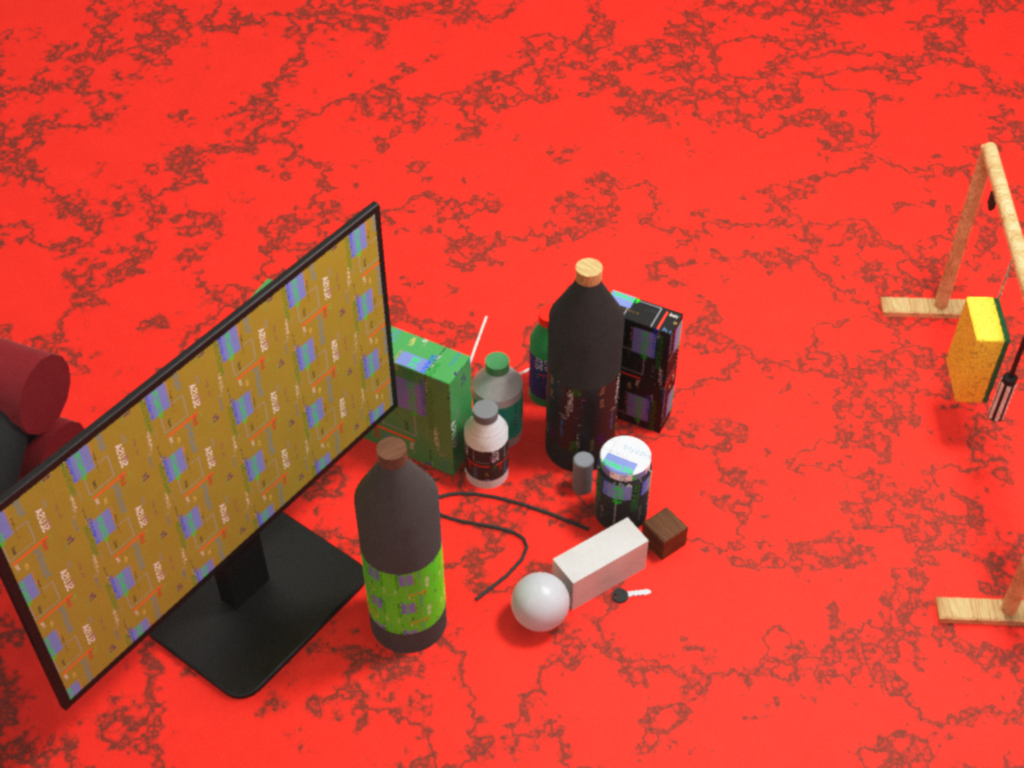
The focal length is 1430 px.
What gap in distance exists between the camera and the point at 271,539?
171.6 cm

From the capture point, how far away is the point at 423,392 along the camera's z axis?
1.70 m

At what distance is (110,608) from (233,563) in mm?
195

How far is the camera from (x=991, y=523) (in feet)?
5.72

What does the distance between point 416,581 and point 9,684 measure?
481 mm

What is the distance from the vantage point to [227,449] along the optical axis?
146.3cm

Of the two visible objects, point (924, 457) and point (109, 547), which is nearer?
point (109, 547)

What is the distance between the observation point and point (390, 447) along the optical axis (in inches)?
55.96

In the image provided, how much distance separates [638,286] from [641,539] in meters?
0.48

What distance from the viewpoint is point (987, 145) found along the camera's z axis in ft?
5.80

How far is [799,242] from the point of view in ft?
6.84

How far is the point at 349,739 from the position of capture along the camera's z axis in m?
1.55

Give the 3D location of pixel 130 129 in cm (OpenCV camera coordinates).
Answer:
(-60.3, -40.2, 226.4)

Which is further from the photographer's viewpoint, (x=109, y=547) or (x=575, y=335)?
(x=575, y=335)

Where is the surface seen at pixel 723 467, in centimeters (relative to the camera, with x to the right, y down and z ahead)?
(26.6, 10.5, 180.2)

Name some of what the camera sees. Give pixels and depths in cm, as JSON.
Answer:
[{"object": "screwdriver", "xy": [1005, 389], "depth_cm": 166.2}]

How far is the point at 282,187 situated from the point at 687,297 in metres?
0.64

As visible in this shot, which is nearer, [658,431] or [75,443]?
[75,443]
